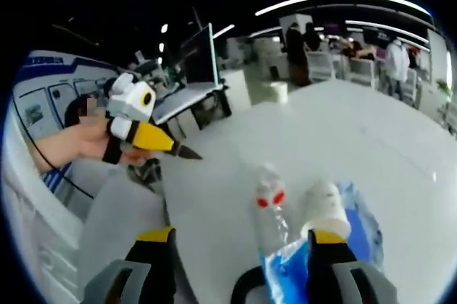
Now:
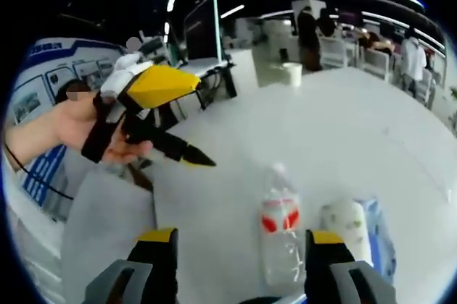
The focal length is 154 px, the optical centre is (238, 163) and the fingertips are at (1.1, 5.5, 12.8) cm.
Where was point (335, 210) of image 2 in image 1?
[313, 188]
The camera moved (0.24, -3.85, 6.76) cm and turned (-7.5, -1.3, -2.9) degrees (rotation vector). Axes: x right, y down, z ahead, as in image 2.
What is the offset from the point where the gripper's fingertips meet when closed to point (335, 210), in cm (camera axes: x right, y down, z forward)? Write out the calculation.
Same point in image 1: (313, 188)
Lens distortion: too large to triangulate
Depth ≈ 15.3 cm
Right of the camera ≈ 11.6 cm
Down from the camera ≈ 5.6 cm
From the fingertips = (right, down, depth) - fingertips = (11.6, 5.6, 15.3) - (1.1, 5.5, 12.8) = (10.5, 0.1, 2.5) cm
Between the fingers? no
